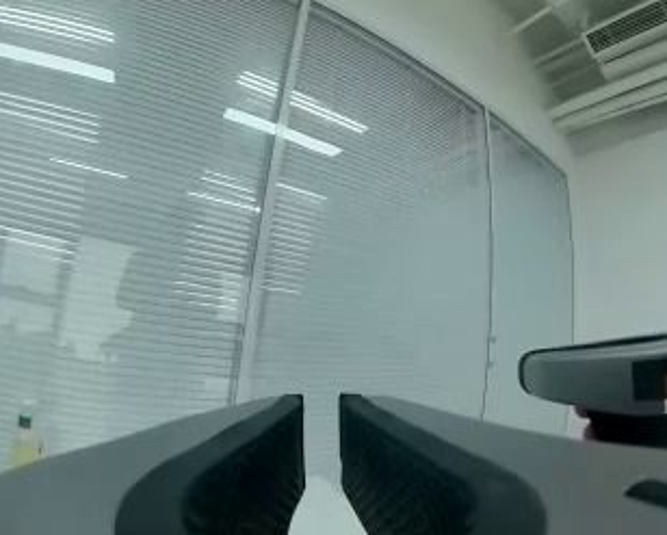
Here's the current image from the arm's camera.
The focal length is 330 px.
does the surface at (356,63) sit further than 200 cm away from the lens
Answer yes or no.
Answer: No.
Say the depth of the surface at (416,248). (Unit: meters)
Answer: It's roughly 1.197 m from the lens.
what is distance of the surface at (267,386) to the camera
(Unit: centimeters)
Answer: It's about 86.8 cm away.
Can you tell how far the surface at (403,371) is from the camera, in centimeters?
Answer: It's roughly 112.4 cm from the lens.
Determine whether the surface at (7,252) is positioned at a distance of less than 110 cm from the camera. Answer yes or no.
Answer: Yes.
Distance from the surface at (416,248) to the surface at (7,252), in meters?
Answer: That's roughly 1.236 m.
